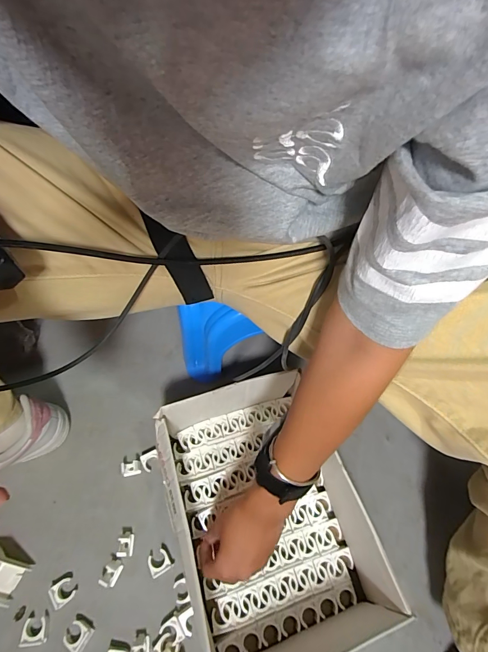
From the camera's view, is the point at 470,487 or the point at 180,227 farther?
the point at 470,487

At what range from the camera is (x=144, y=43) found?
0.153m

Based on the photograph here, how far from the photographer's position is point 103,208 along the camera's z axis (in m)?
0.323

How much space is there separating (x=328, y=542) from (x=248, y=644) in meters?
0.152

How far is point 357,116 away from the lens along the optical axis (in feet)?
0.576

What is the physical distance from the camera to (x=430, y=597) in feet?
1.560

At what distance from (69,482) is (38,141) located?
450 mm

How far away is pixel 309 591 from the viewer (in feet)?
1.507

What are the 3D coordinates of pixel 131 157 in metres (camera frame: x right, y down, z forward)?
(-0.070, -0.104, 0.219)

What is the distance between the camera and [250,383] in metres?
0.492

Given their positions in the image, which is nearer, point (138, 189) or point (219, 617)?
point (138, 189)

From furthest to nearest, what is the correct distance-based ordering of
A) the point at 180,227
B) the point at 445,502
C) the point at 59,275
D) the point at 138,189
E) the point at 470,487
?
1. the point at 445,502
2. the point at 470,487
3. the point at 59,275
4. the point at 180,227
5. the point at 138,189

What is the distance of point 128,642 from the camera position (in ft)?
1.440

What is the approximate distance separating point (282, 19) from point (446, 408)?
30.0 cm

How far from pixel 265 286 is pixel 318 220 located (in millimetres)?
91

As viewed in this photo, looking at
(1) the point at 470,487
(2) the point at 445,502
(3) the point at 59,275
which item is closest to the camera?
(3) the point at 59,275

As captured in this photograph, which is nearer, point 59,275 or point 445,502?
point 59,275

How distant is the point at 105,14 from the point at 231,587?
55.7 cm

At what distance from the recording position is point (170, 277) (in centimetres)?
36.2

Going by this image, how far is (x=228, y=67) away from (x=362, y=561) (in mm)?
531

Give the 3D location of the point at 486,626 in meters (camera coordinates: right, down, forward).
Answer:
(0.242, 0.300, 0.360)

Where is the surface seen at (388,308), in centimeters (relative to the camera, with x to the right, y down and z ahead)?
(9.0, -1.1, 22.3)

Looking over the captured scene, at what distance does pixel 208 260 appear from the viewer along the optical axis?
0.346m
